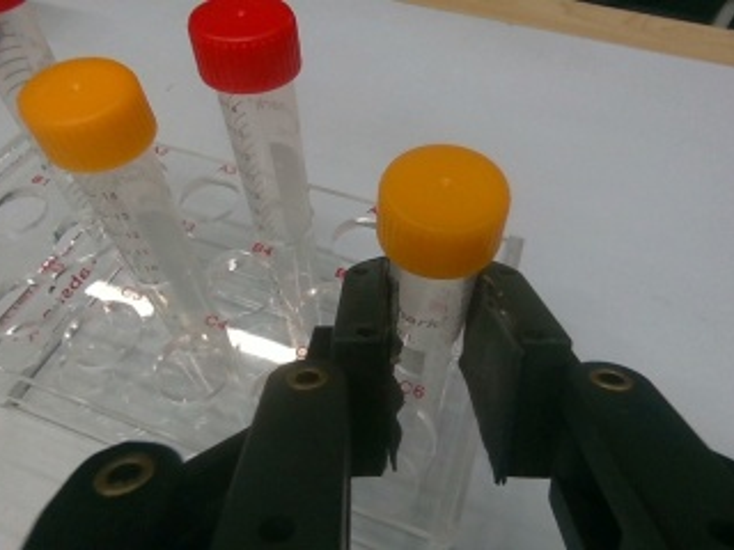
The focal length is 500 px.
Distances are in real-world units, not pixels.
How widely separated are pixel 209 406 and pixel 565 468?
136 mm

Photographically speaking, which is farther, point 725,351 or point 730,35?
point 730,35

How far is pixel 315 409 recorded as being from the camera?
0.065m

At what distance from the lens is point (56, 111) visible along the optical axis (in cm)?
8.7

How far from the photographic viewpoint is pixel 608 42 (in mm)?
363

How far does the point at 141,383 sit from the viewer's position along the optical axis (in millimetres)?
181

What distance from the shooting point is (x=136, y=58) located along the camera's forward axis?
0.308 metres

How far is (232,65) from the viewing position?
0.093 m

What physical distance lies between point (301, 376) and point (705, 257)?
224 millimetres

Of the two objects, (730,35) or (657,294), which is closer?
(657,294)

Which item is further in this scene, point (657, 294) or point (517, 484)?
point (657, 294)

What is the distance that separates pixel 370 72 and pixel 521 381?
0.270 metres

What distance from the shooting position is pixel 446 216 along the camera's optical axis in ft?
0.201

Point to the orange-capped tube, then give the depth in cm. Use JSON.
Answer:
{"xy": [441, 230], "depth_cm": 6.1}

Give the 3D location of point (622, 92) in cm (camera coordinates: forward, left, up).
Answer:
(29.6, -15.5, 11.0)

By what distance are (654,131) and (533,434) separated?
262 millimetres

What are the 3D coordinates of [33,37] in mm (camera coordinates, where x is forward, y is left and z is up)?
(123, 82, 58)

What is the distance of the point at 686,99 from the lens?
292 millimetres
